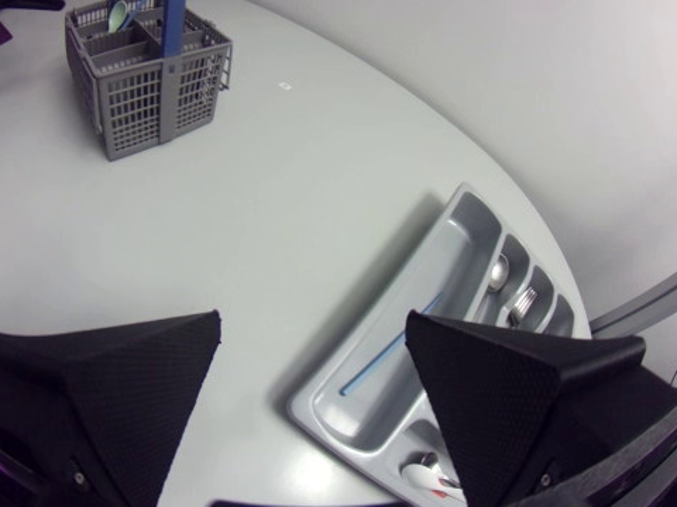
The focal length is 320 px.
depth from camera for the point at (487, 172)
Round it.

58cm.

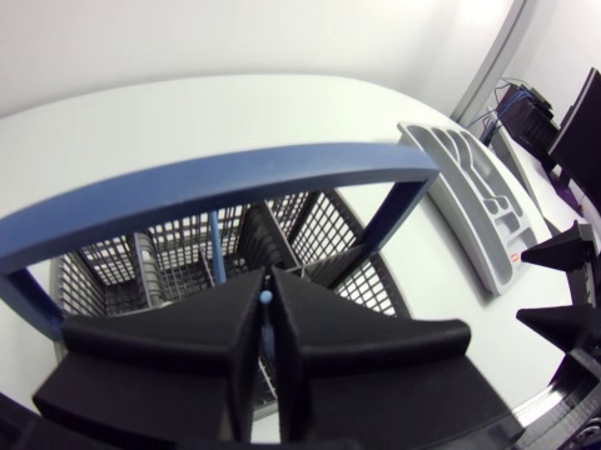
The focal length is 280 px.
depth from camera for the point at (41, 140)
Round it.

29cm.

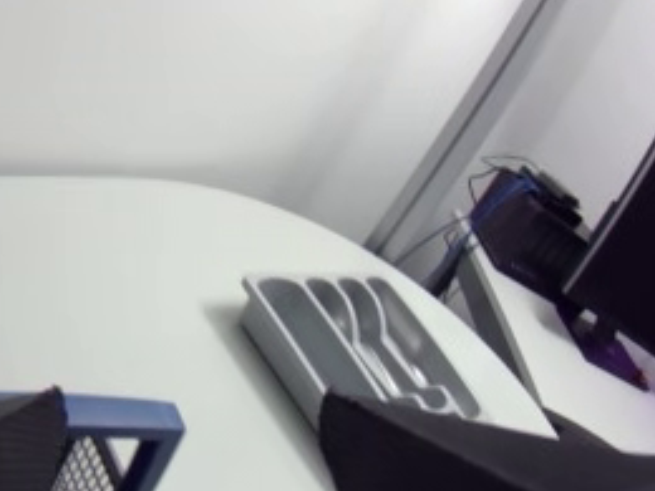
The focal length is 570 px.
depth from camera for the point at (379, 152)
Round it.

130cm.

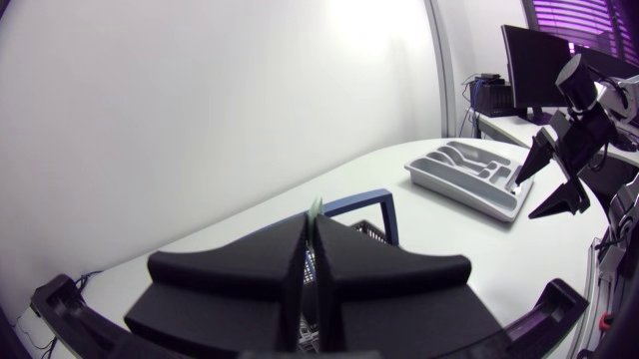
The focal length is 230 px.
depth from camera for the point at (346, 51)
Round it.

79cm.

